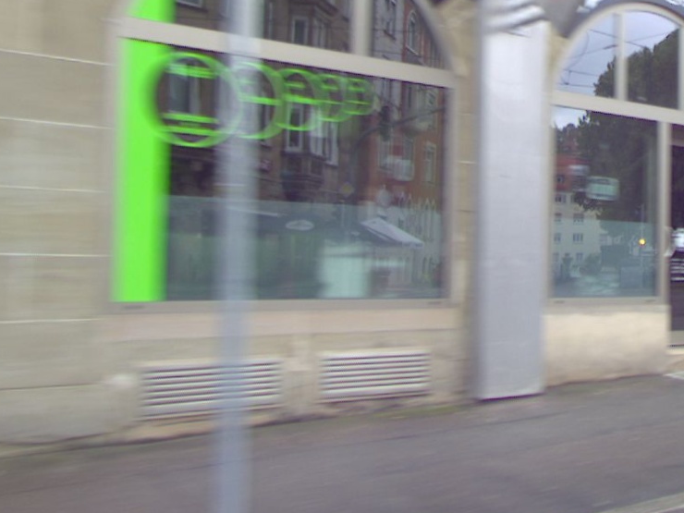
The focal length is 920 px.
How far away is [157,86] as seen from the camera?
12045 mm

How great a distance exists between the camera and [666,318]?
8.31 meters

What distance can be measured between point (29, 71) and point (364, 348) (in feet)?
9.28

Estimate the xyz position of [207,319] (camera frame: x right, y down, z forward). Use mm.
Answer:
(-850, 395, 6356)

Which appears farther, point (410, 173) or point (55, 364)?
point (410, 173)

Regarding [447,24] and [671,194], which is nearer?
[447,24]

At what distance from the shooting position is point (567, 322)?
779 cm

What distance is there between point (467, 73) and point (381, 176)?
1.06 meters

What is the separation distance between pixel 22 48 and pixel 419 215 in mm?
2976

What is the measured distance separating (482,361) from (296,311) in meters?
1.58

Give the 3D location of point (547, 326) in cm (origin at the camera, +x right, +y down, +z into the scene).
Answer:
(177, 58, 771)

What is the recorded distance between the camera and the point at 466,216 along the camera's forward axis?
7298mm

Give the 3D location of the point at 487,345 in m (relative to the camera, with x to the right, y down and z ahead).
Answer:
(1.16, 0.68, 7.19)

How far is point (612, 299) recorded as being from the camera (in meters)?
8.01

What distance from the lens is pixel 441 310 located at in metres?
7.19

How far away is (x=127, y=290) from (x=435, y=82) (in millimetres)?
2791

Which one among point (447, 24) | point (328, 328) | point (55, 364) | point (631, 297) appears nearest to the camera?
point (55, 364)

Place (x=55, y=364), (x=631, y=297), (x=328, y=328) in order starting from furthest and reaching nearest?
(x=631, y=297), (x=328, y=328), (x=55, y=364)

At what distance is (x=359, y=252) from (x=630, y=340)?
285 centimetres

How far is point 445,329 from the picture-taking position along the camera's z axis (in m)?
7.19

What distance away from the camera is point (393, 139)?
790 cm

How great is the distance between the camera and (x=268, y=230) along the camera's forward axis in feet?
21.7

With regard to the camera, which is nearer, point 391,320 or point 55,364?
point 55,364
